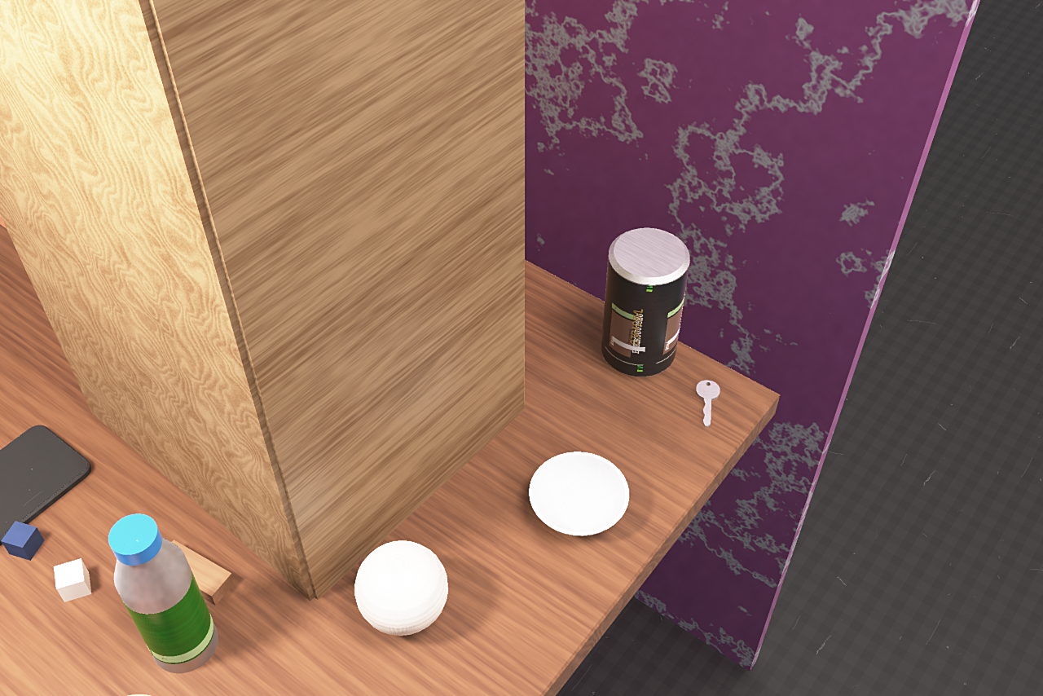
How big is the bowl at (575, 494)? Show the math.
True size ≈ 7.8 cm
Endpoints: (529, 494), (628, 494)
Size in the image = 628 − 529 = 99 px
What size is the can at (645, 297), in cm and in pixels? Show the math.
True size ≈ 13.2 cm
Endpoints: (639, 377), (651, 228)
Size in the image = √((651 − 639)² + (377 − 228)²) = 149 px
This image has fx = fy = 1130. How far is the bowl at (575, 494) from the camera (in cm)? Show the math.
Depth = focal length × true size ÷ size in the image = 1130 × 7.8 ÷ 99 = 89.0 cm
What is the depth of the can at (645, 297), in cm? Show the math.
Depth = focal length × true size ÷ size in the image = 1130 × 13.2 ÷ 149 = 100.1 cm
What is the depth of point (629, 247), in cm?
91.9
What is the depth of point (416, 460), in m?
0.856
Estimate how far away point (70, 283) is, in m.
0.775
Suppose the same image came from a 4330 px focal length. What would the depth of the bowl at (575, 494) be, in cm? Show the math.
Depth = focal length × true size ÷ size in the image = 4330 × 7.8 ÷ 99 = 341.2 cm
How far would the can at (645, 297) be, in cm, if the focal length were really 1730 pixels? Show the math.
Depth = focal length × true size ÷ size in the image = 1730 × 13.2 ÷ 149 = 153.3 cm
